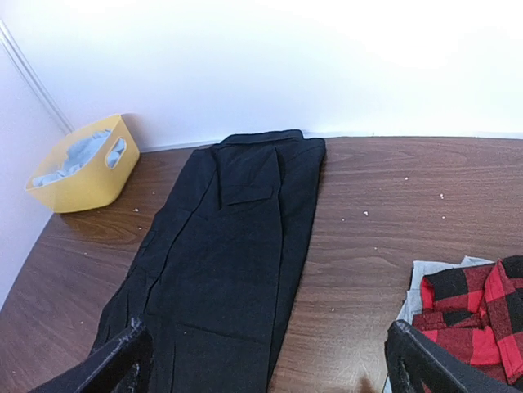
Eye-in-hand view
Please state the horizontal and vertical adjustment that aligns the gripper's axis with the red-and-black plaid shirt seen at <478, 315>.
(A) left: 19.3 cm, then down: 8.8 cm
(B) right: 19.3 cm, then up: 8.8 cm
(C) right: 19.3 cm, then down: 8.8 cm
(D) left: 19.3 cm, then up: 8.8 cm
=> (C) right: 19.3 cm, then down: 8.8 cm
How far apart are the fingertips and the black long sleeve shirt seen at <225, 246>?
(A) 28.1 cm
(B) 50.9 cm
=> (A) 28.1 cm
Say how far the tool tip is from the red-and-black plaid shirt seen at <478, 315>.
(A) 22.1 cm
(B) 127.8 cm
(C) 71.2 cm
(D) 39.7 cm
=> (A) 22.1 cm
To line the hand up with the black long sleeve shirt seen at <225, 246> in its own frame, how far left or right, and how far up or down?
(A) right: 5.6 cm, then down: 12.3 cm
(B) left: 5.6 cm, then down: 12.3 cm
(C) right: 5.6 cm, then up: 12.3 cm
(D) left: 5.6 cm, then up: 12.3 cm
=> (B) left: 5.6 cm, then down: 12.3 cm
